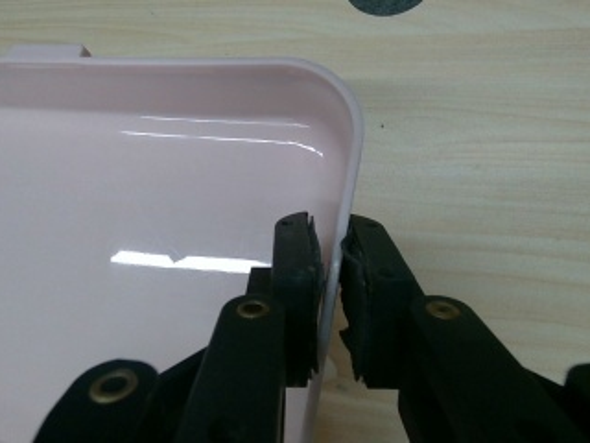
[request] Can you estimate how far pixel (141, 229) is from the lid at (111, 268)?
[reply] 2.2 centimeters.
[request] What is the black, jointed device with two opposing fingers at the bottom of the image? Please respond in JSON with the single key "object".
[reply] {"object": "robot gripper"}
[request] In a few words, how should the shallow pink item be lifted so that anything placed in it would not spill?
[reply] Keep it level and lift slowly.
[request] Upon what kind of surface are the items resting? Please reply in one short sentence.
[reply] The items are resting on a light surface with a wood-grain pattern.
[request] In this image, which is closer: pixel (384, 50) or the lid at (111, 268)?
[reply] The lid at (111, 268).
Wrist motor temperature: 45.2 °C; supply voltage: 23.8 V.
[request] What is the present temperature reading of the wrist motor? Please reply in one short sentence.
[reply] The wrist motor temperature is 45.2 °C.
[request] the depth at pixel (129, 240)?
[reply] 17.7 centimeters.
